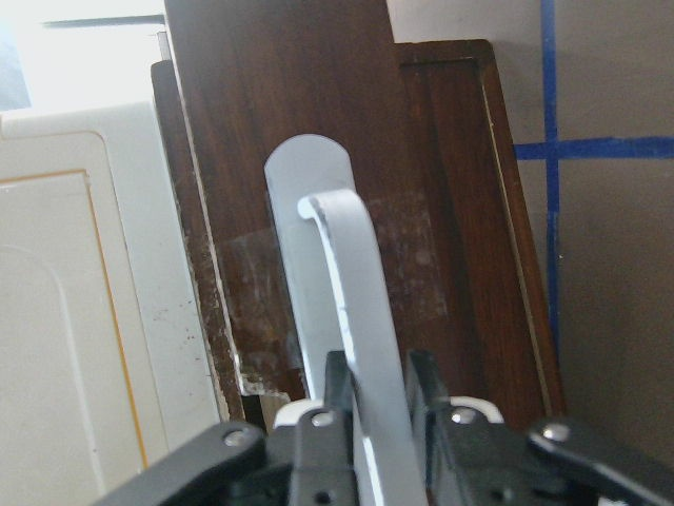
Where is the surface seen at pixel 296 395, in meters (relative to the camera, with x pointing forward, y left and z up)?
(0.170, 0.017, -0.050)

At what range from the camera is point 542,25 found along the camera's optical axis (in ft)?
0.884

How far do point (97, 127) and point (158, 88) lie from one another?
1.45 inches

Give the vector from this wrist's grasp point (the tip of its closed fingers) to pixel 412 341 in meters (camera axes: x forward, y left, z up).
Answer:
(0.047, -0.017, 0.001)

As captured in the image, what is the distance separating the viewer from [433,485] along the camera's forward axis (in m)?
0.119

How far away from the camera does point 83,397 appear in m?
0.241

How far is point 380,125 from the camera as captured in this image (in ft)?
0.607

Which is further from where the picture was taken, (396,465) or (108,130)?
(108,130)

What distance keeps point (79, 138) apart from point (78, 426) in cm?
14.2

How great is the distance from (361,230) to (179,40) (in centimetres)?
9.4

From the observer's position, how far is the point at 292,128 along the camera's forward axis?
176 millimetres

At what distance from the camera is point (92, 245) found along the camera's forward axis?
0.246 meters

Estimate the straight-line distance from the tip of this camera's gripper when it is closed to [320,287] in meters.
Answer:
0.033

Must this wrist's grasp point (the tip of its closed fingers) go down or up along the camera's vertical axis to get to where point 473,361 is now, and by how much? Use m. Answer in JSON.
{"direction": "down", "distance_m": 0.027}

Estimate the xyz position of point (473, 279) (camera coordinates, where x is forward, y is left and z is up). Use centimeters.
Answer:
(29.8, -7.7, -1.7)

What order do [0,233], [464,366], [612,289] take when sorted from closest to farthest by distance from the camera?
[0,233]
[612,289]
[464,366]

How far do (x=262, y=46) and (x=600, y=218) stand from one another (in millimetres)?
193

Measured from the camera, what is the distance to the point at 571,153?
0.269m

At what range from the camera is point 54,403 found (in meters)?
0.237

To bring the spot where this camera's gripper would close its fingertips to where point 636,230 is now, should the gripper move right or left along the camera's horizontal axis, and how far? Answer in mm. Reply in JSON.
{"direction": "right", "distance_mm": 131}

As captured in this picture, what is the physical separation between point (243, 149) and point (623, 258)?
19.8 cm

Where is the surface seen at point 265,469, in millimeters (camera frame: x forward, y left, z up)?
(102, 16, -45)

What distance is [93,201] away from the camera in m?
0.248

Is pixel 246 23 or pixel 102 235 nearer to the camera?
pixel 246 23

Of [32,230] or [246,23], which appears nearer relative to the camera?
[246,23]

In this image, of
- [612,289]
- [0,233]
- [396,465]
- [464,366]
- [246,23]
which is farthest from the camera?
[464,366]

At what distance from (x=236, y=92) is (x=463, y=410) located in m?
0.127
